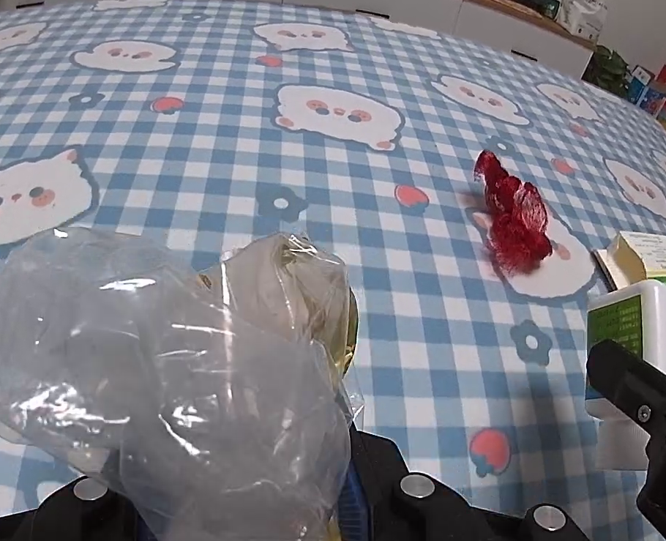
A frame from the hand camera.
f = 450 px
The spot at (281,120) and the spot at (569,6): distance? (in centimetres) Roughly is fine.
That's roughly 158 centimetres.
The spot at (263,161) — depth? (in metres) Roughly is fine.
The spot at (263,161) sits about 0.28 metres away.
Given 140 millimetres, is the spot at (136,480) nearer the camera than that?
Yes.
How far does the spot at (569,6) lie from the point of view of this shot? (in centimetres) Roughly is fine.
It's roughly 127 centimetres from the lens.
